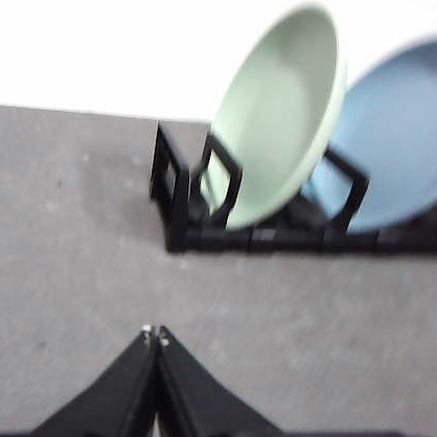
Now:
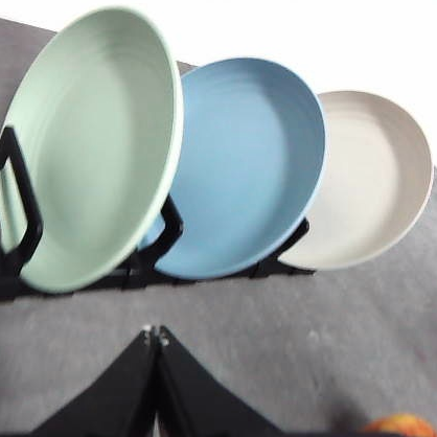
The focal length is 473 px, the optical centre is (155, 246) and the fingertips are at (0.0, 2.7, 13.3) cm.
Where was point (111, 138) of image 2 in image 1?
[292, 114]
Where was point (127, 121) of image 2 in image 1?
[304, 96]
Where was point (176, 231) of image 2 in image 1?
[361, 188]
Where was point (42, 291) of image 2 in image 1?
[245, 242]
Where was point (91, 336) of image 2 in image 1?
[293, 278]
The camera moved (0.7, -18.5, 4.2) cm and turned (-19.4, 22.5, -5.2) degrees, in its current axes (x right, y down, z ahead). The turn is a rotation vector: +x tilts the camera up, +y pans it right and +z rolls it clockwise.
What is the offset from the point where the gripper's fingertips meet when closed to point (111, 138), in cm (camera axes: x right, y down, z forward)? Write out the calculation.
Match in image 1: (292, 114)
Lens distortion: small
With the camera's turn undone = (292, 114) rotated by (19.4, -22.5, 5.2) degrees = (128, -69)
Disparity in y = -69 - 138 = -207 px
Pixels from centre = -69 - 246 = -315 px
Depth = (focal length * move down - pixels from centre * move ahead) / disparity = (473 * (-18.5) - (-315) * 4.2) / (-207) = (-8750.5 - (-1323)) / (-207) = -7427.5 / (-207) = 35.9 cm
Right of the camera = (x - centre x) * depth / focal length = (111 - 155) * 35.9 / 473 = -3.3 cm
Down from the camera = (y - centre y) * depth / focal length = (138 - 246) * 35.9 / 473 = -8.2 cm
From the fingertips = (right, down, depth) - fingertips = (-3.3, -8.2, 35.9) - (0.0, 2.7, 13.3) = (-3.3, -10.9, 22.6) cm
Between the fingers? no
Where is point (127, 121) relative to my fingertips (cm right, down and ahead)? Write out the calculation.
Match in image 1: (304, 96)
Lens distortion: small
With the camera's turn undone = (304, 96) rotated by (19.4, -22.5, 5.2) degrees = (144, -88)
Disparity in y = -88 - 121 = -209 px
Pixels from centre = -88 - 246 = -334 px
Depth = (focal length * move down - pixels from centre * move ahead) / disparity = (473 * (-18.5) - (-334) * 4.2) / (-209) = (-8750.5 - (-1402.8)) / (-209) = -7347.7 / (-209) = 35.2 cm
Right of the camera = (x - centre x) * depth / focal length = (127 - 155) * 35.2 / 473 = -2.1 cm
Down from the camera = (y - centre y) * depth / focal length = (121 - 246) * 35.2 / 473 = -9.3 cm
From the fingertips = (right, down, depth) - fingertips = (-2.1, -9.3, 35.2) - (0.0, 2.7, 13.3) = (-2.1, -12.0, 21.9) cm
Between the fingers? no
